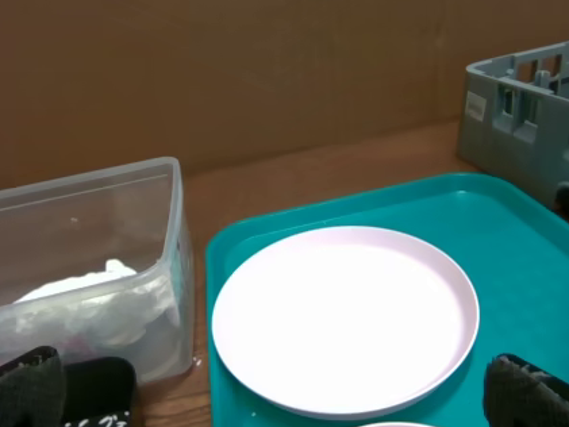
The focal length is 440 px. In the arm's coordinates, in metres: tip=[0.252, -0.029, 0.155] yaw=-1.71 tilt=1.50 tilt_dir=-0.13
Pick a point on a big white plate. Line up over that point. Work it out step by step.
Big white plate: at (346, 311)
Spot straight below the gripper: below the image
Offset right in the image ≈ 0.029 m
Offset up in the image ≈ 0.186 m
Image right, in the arm's axes = (cos(yaw), sin(yaw)) = (cos(-1.71), sin(-1.71)) = (-0.139, -0.990)
Image up, in the arm's axes = (-sin(yaw), cos(yaw)) = (0.990, -0.139)
Move = offset right · image right + offset up · image up = 0.029 · (-0.139, -0.990) + 0.186 · (0.990, -0.139) = (0.180, -0.055) m
Target = tip + move = (0.252, -0.029) + (0.180, -0.055) = (0.432, -0.084) m
Distance to move = √(0.180² + (-0.055)²) = 0.188 m
Lined up before moving (within 0.02 m)? 0.188 ≥ 0.02, so no
